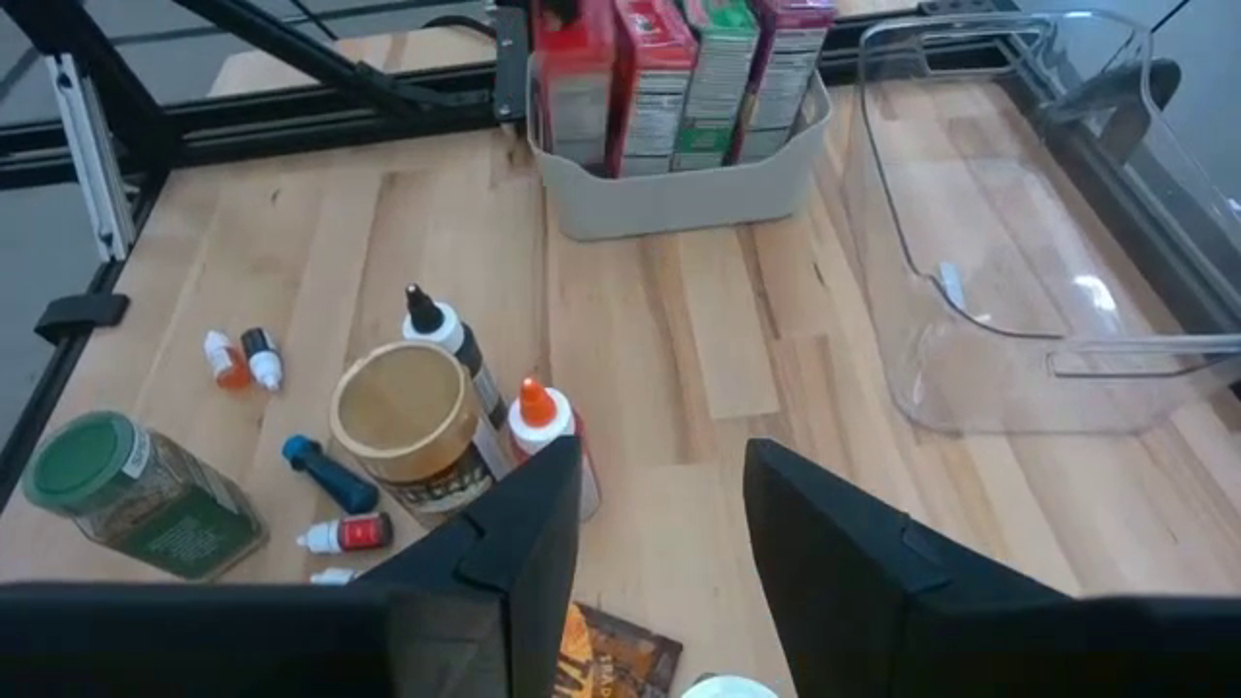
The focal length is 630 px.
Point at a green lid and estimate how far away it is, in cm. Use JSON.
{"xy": [84, 454], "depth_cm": 26.5}
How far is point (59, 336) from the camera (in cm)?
45.1
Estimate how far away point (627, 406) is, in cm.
38.0
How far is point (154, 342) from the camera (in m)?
0.439
